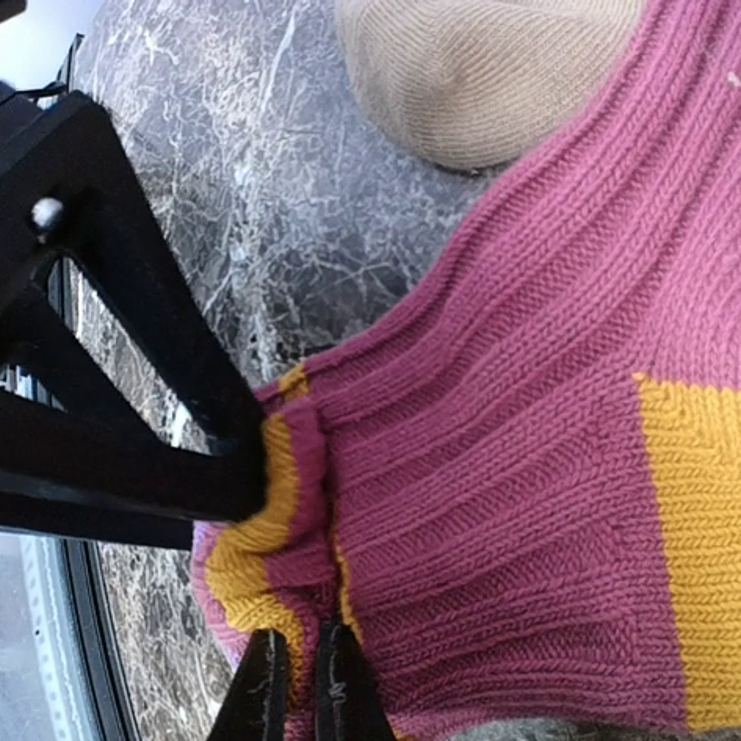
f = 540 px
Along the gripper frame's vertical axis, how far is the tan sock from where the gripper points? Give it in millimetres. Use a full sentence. In the gripper frame, the vertical correction needed to align with the tan sock is 98mm up.
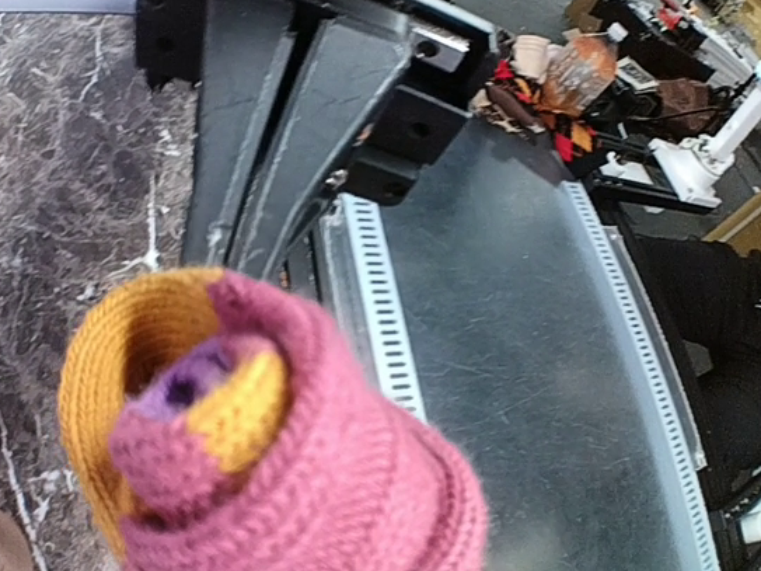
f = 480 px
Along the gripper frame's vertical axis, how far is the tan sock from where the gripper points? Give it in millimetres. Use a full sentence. In the gripper frame, the vertical correction needed to align with the tan sock is 210mm down.
